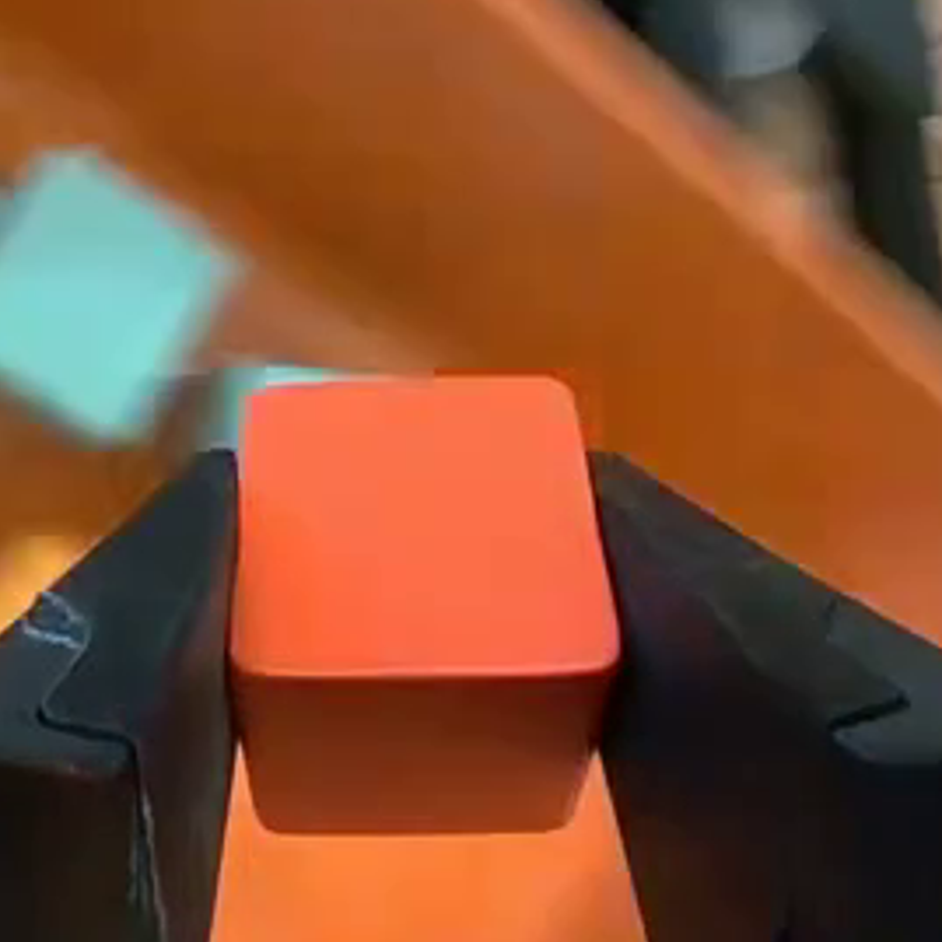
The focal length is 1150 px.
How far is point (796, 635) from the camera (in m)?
0.071
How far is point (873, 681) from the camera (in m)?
0.066
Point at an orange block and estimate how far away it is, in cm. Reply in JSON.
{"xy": [428, 621], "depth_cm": 8.8}
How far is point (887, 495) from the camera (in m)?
0.176
